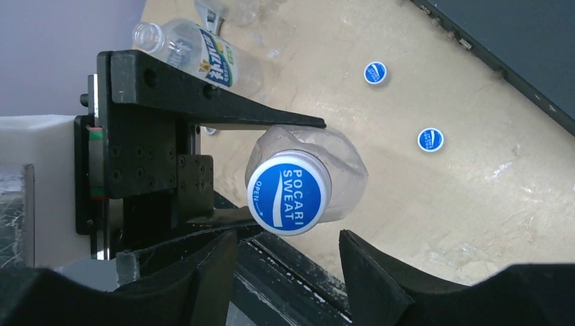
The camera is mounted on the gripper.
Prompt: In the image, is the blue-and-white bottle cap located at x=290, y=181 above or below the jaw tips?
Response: above

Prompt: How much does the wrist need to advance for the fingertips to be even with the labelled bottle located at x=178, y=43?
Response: 10 in

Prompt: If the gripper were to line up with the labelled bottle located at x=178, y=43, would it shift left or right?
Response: left

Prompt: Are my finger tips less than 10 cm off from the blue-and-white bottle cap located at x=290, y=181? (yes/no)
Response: yes

